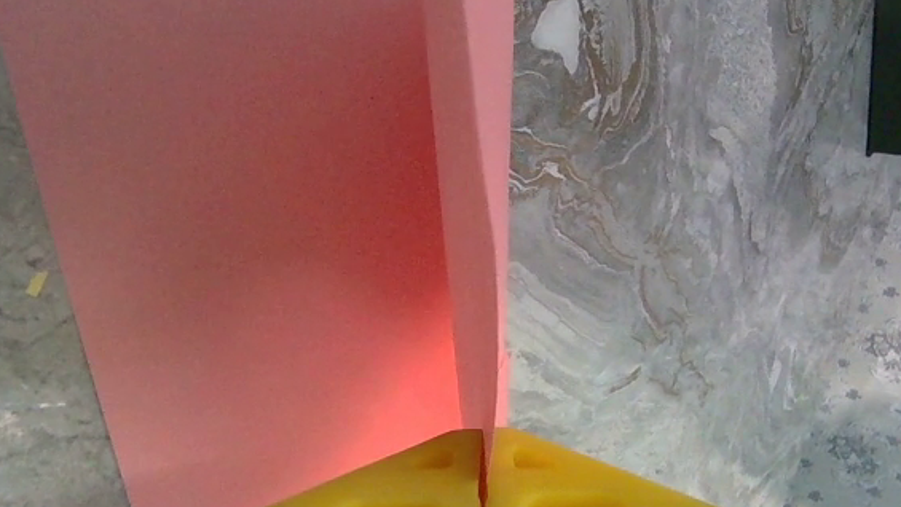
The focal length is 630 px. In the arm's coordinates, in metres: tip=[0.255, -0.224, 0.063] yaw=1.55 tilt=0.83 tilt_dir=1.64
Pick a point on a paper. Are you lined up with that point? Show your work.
Paper: pixel (283, 260)
Where the gripper would land, going straight down: (309, 350)
Error right in the image ≈ -0.003 m
Error up in the image ≈ 0.020 m
Image right, in the arm's axes = (cos(yaw), sin(yaw)) = (cos(1.55), sin(1.55)) = (0.021, 1.000)
Image up, in the arm's axes = (-sin(yaw), cos(yaw)) = (-1.000, 0.021)
Move = error right × image right + error up × image up = -0.003 × (0.021, 1.000) + 0.020 × (-1.000, 0.021) = (-0.020, -0.003) m
Target = tip + move = (0.255, -0.224) + (-0.020, -0.003) = (0.235, -0.227) m
Length of the move = √((-0.020)² + (-0.003)²) = 0.02022 m
Lined up (within 0.02 m)? 0.02022 ≥ 0.02, so no
